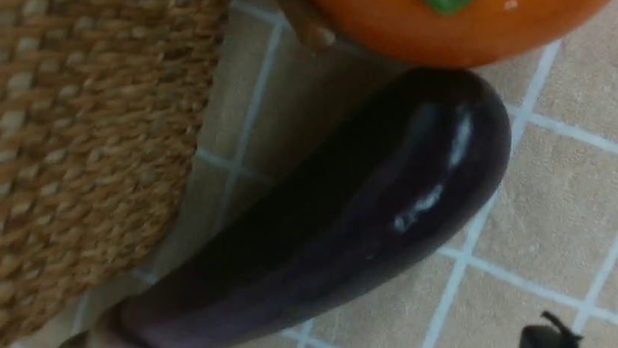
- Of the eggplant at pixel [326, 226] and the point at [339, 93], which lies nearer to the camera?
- the eggplant at pixel [326, 226]
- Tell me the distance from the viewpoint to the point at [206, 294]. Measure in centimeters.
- 18.2 centimeters
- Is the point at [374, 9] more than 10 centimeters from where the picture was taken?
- yes
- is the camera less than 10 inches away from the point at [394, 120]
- yes
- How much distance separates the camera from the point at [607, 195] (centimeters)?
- 19.5 centimeters
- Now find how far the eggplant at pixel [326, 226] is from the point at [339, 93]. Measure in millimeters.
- 60 millimeters
